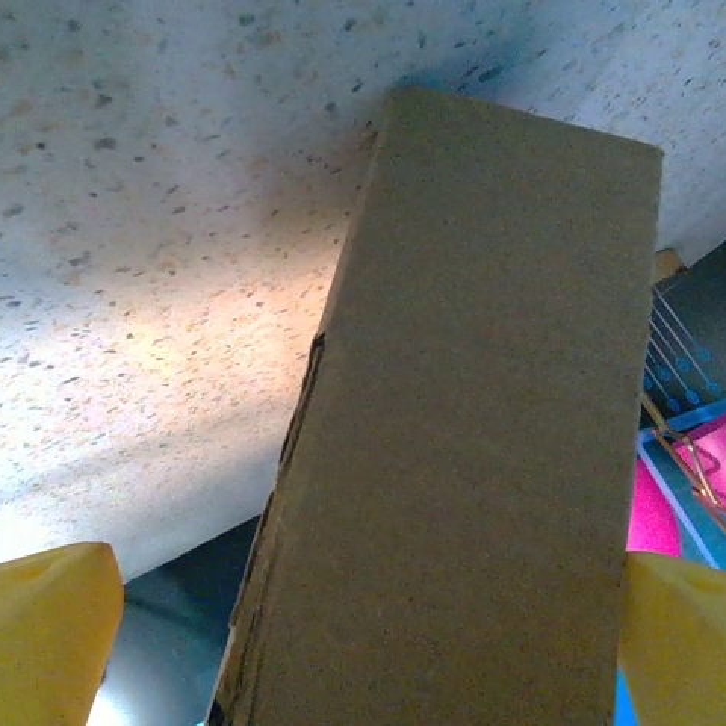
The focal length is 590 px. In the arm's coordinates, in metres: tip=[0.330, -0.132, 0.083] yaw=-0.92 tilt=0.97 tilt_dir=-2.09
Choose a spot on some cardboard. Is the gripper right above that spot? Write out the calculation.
Cardboard: pixel (436, 567)
Where the gripper would land: (166, 210)
Gap right in the picture ≈ 0.010 m
Gap up in the picture ≈ 0.009 m (measured in the arm's xy plane; from this camera angle, the point appears below the landing spot)
Picture right, in the arm's axes = (cos(yaw), sin(yaw)) = (cos(-0.92), sin(-0.92)) = (0.606, -0.796)
Picture up, in the arm's axes = (-sin(yaw), cos(yaw)) = (0.796, 0.606)
Move = gap right × picture right + gap up × picture up = 0.010 × (0.606, -0.796) + 0.009 × (0.796, 0.606) = (0.013, -0.003) m
Target = tip + move = (0.330, -0.132) + (0.013, -0.003) = (0.343, -0.135) m
Length of the move = √(0.013² + (-0.003)²) = 0.013 m
Lined up (within 0.02 m)? 0.013 < 0.02, so yes
